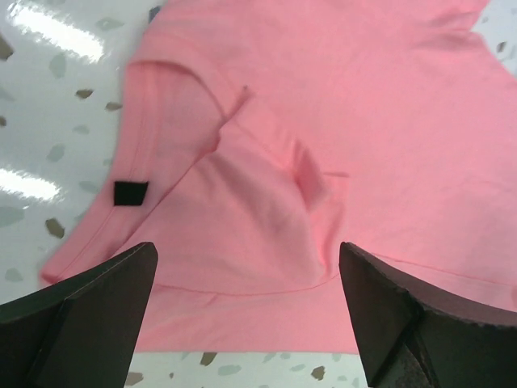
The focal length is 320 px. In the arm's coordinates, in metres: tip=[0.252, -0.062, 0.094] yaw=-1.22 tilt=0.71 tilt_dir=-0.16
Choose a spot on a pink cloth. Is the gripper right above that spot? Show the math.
Pink cloth: pixel (252, 97)
Where the gripper would land: (203, 203)
Offset right in the image ~ 0.038 m
Offset up in the image ~ 0.075 m
Image right, in the arm's axes = (cos(yaw), sin(yaw)) = (cos(-1.22), sin(-1.22)) = (0.344, -0.939)
Image up, in the arm's axes = (-sin(yaw), cos(yaw)) = (0.939, 0.344)
Move = offset right * image right + offset up * image up = 0.038 * (0.344, -0.939) + 0.075 * (0.939, 0.344) = (0.083, -0.010) m
New position = tip + move = (0.252, -0.062) + (0.083, -0.010) = (0.335, -0.072) m
Length of the move = sqrt(0.083**2 + (-0.010)**2) = 0.084 m
Lined up (within 0.02 m)? 0.084 >= 0.02, so no
